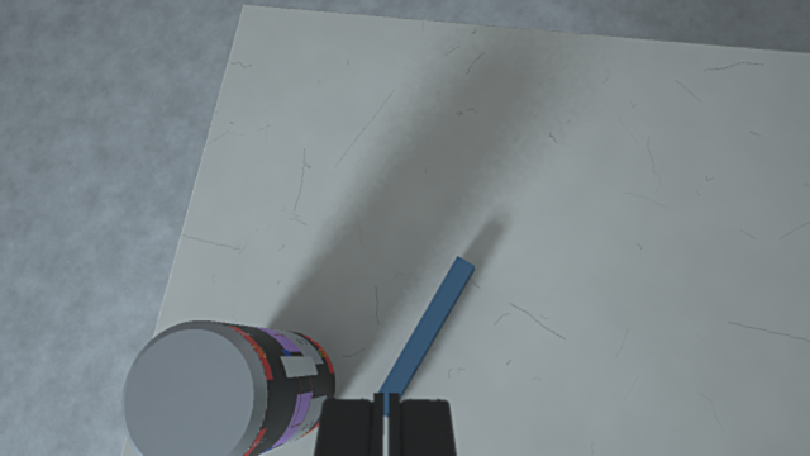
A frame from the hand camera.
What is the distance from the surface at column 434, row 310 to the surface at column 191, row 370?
About 14.5 centimetres.
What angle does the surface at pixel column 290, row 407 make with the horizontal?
About 90°.
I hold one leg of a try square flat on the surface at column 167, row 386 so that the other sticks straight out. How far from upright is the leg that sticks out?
About 0°.
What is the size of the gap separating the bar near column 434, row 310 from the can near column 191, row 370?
About 2.5 centimetres.
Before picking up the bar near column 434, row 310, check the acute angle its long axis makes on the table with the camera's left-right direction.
About 59°.
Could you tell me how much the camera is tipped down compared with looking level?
About 75°.
